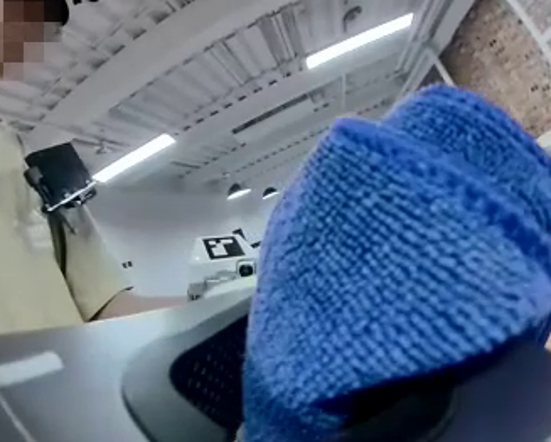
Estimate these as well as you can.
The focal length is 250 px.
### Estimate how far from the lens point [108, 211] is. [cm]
371.0

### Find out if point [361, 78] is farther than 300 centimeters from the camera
yes

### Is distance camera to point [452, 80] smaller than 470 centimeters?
yes

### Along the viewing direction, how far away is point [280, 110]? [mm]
3630

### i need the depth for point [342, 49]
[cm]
204.0

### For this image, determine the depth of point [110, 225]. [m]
3.686

